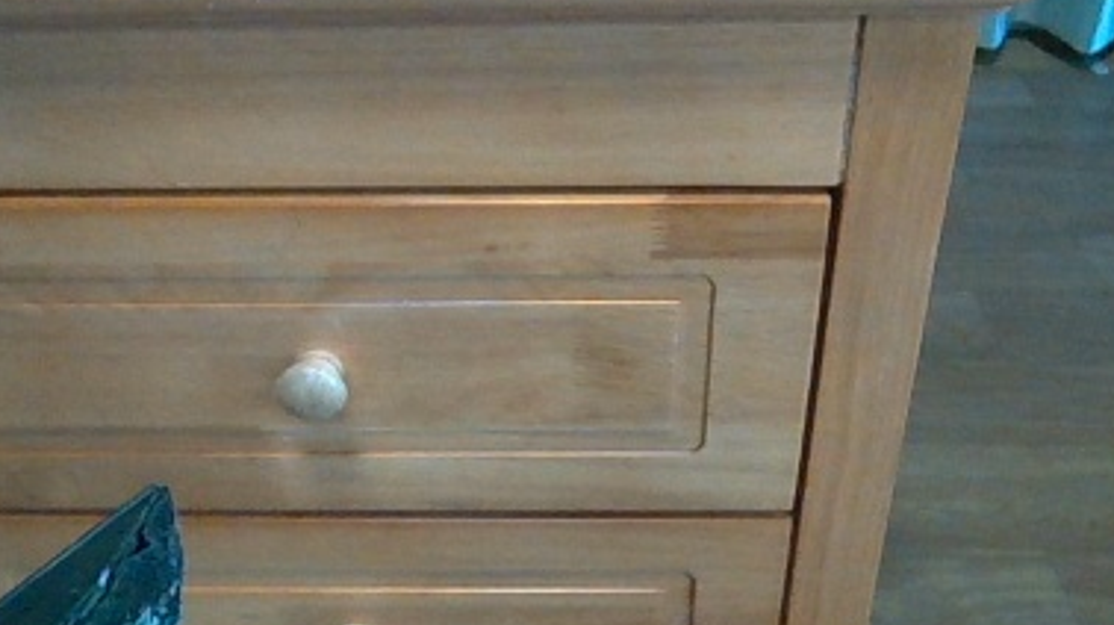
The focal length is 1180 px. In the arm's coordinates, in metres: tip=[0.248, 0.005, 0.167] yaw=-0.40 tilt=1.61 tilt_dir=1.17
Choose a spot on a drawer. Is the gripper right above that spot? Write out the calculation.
Drawer: pixel (45, 369)
Going straight down, the gripper lands: below the image
Error right in the image ≈ -0.204 m
Error up in the image ≈ 0.298 m
Image right, in the arm's axes = (cos(yaw), sin(yaw)) = (cos(-0.40), sin(-0.40)) = (0.921, -0.389)
Image up, in the arm's axes = (-sin(yaw), cos(yaw)) = (0.389, 0.921)
Move = error right * image right + error up * image up = -0.204 * (0.921, -0.389) + 0.298 * (0.389, 0.921) = (-0.072, 0.354) m
Goal = tip + move = (0.248, 0.005) + (-0.072, 0.354) = (0.176, 0.359) m
Distance to move = sqrt((-0.072)^2 + 0.354^2) = 0.361 m
Lined up (within 0.02 m)? 0.361 >= 0.02, so no
